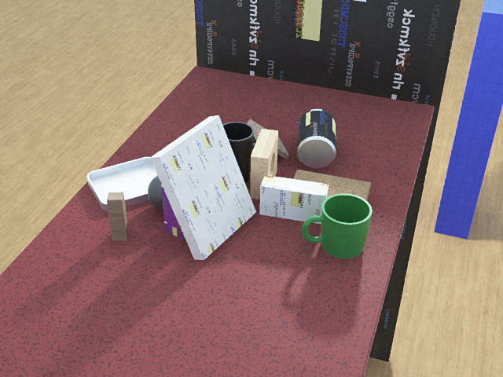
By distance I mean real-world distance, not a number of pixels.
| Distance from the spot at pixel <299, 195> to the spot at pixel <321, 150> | 161 mm |
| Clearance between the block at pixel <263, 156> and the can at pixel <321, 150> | 39 mm |
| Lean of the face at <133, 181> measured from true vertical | 90° |
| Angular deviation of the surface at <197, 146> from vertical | 24° |
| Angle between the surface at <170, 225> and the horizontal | 90° |
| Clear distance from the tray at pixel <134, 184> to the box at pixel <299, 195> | 173 mm |
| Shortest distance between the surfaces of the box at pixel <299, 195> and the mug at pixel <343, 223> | 19 mm |
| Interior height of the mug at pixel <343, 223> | 74 mm |
